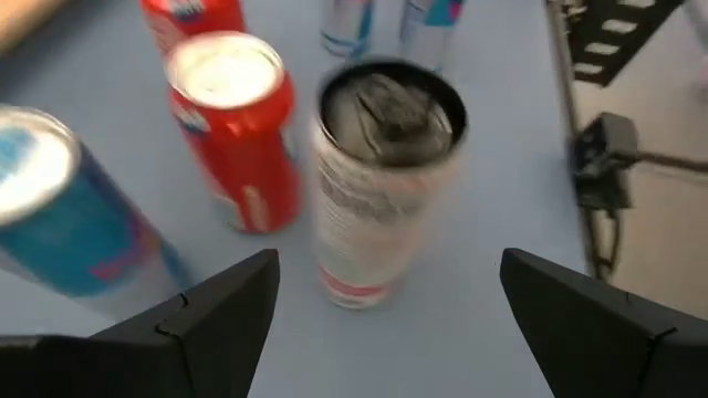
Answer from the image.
**Question:** how far ahead of the gripper tips is the blue-tabbed can at (82,244) along its axis
**Answer:** 2.8cm.

**Question:** What horizontal-and-vertical displacement aligns the gripper with the silver can at (392,115)?
**Answer:** Right 0.2cm, up 4.1cm.

**Question:** The gripper needs to line up with the blue-tabbed can at (82,244); what side-to-side move does that take?
**Answer:** Left 11.8cm.

**Question:** How far apart are the jaw tips and the white can at (374,198)?
**Answer:** 2.2cm.

**Question:** In tool terms, how much left/right and up/down until the tool tip points at the red can at (232,94)?
**Answer:** Left 6.9cm, up 4.6cm.

**Question:** find the forward offset of the red can at (232,94) from the fingertips along the approach axis
**Answer:** 7.8cm.

